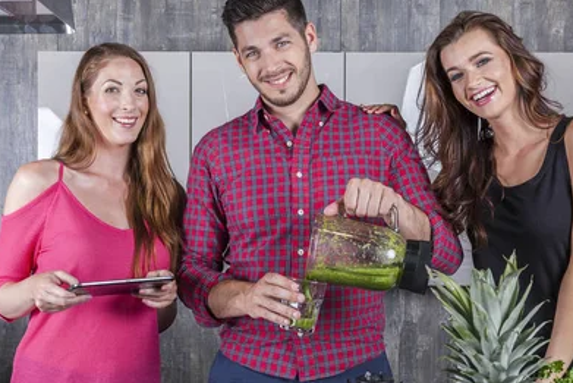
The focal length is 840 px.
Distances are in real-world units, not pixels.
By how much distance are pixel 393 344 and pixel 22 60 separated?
2077 millimetres

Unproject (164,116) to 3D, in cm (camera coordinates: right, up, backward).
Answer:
(-51, 31, -350)

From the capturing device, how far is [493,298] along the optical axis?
122cm

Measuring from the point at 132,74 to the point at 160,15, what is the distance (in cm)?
159

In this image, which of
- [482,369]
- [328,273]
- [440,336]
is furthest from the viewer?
[440,336]

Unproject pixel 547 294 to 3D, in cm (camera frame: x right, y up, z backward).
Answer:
(63, -25, -204)

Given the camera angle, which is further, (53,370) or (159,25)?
(159,25)

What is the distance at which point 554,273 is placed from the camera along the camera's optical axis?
2.04 metres

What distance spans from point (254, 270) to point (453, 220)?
52cm

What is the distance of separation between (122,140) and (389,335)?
74.9 inches

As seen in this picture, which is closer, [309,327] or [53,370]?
[309,327]

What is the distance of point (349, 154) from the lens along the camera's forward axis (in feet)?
6.88

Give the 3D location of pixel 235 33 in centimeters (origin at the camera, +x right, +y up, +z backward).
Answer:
(-13, 39, -209)

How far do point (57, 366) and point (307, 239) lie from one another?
2.24ft

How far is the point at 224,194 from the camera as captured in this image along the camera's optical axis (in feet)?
6.92

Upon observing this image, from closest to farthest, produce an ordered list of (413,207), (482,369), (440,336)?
(482,369), (413,207), (440,336)

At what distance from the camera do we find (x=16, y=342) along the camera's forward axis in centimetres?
377

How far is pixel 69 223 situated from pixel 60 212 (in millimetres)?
40

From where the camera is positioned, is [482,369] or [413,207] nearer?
[482,369]

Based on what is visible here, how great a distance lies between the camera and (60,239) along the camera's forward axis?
83.2 inches

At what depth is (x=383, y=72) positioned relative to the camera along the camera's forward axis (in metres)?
3.53

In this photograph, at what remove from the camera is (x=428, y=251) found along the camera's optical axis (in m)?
1.70

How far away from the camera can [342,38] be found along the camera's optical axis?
3.72 m
